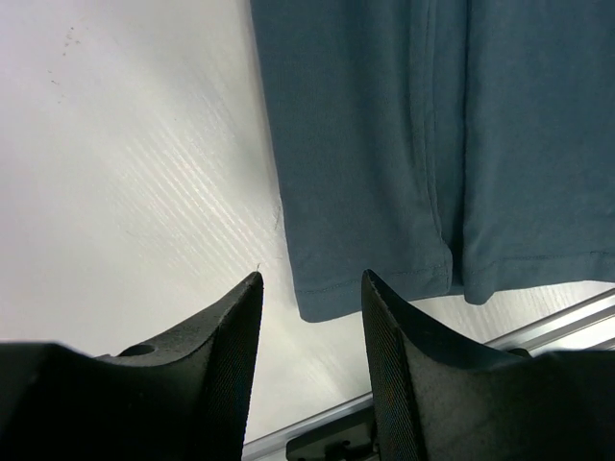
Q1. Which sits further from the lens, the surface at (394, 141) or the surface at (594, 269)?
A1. The surface at (594, 269)

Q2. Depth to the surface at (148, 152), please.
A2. 19.3 cm

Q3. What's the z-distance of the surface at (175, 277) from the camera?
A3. 22.9 cm

